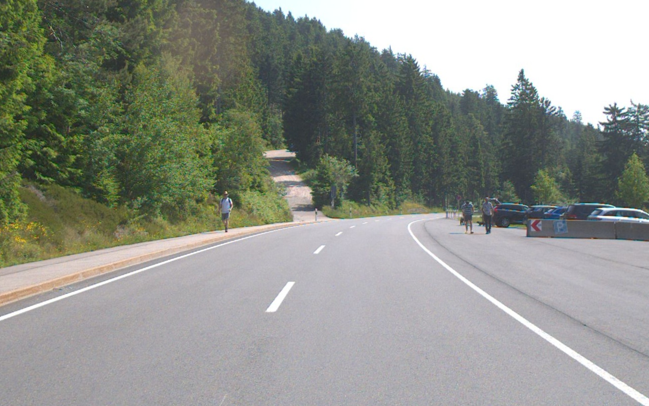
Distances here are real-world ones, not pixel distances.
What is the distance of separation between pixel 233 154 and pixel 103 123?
22.5m

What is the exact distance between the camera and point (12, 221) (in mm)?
22465

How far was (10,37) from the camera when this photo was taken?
2275cm

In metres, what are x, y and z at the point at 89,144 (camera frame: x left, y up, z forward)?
(8.87, 2.10, 30.58)

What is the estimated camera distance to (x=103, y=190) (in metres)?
30.7

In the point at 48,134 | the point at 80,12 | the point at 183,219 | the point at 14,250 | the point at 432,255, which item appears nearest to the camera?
the point at 14,250

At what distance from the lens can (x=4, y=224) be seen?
854 inches

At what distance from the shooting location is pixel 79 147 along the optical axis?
3055cm

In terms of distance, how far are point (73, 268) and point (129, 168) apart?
17965 mm

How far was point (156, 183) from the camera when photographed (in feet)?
109

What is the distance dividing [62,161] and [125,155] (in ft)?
13.2

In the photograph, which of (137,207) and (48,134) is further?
(137,207)

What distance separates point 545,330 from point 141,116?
85.4ft

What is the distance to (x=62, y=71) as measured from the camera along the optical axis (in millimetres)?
34559

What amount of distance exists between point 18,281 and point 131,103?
25396 millimetres

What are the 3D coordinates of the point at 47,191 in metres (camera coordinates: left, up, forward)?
(9.74, 0.39, 28.58)

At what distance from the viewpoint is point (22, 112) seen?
78.2 ft

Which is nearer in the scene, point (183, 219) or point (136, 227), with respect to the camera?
point (136, 227)

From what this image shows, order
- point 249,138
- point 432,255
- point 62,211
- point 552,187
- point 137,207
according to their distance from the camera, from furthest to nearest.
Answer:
point 552,187 > point 249,138 > point 137,207 > point 62,211 > point 432,255

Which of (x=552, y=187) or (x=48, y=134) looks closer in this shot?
(x=48, y=134)

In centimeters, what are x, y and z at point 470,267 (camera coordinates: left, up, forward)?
(-344, -143, 1901)

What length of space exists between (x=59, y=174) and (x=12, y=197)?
22.1 ft

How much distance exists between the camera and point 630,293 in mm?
14334
